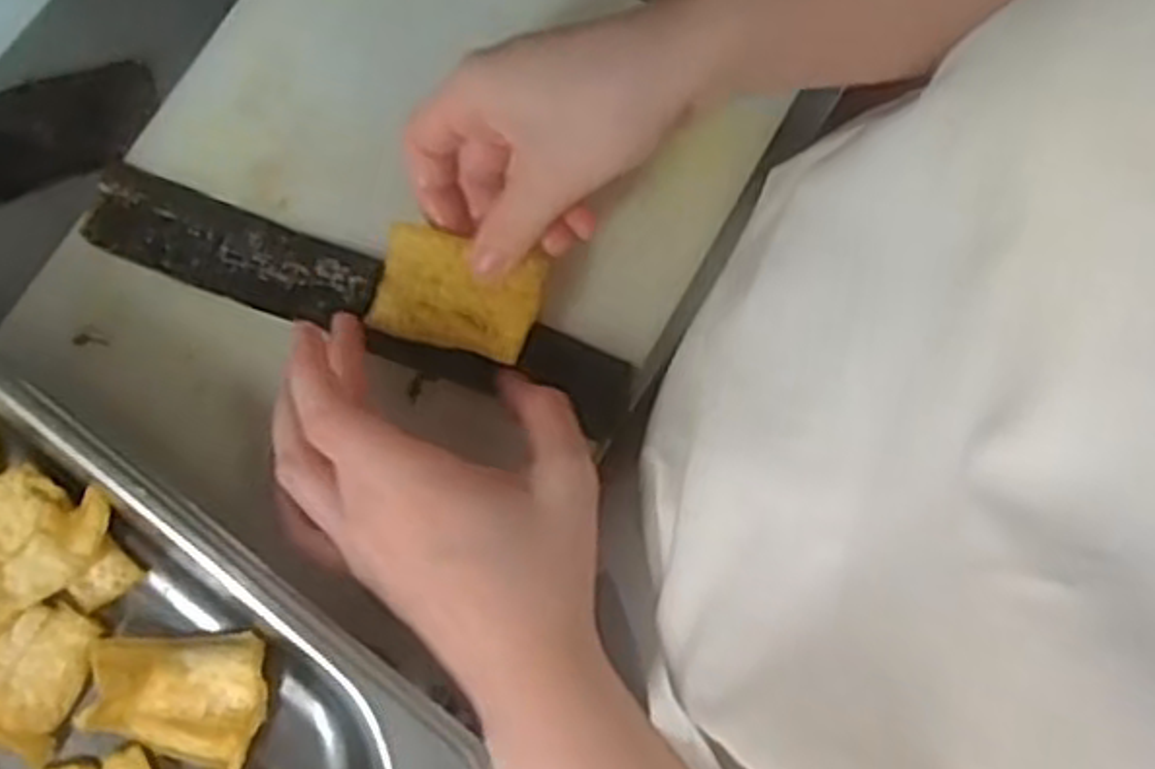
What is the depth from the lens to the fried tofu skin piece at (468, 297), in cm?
41.7
